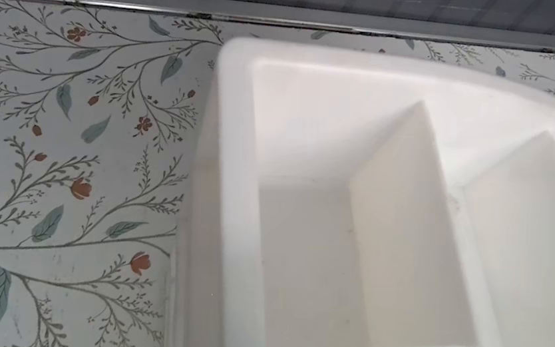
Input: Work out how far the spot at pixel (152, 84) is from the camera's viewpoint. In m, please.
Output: Approx. 0.405 m
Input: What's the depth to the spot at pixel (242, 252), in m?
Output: Approx. 0.100 m
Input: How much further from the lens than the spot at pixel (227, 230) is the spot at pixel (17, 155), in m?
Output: Approx. 0.249 m
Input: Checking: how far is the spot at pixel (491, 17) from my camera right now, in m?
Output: Approx. 0.559 m
